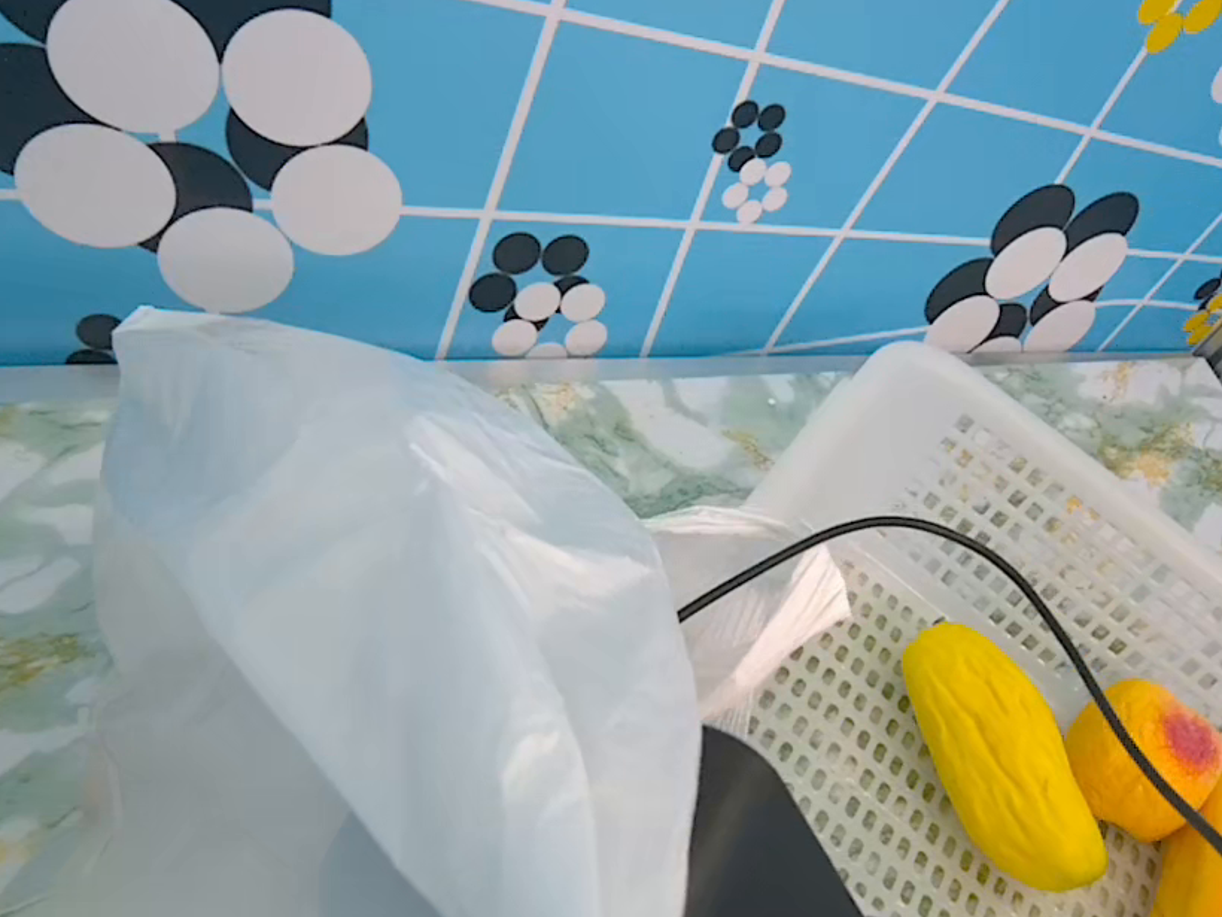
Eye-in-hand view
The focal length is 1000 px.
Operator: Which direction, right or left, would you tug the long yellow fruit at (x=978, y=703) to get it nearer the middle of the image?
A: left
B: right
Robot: A: left
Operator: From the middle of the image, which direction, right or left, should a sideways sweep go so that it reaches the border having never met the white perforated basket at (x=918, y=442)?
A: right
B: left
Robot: B: left
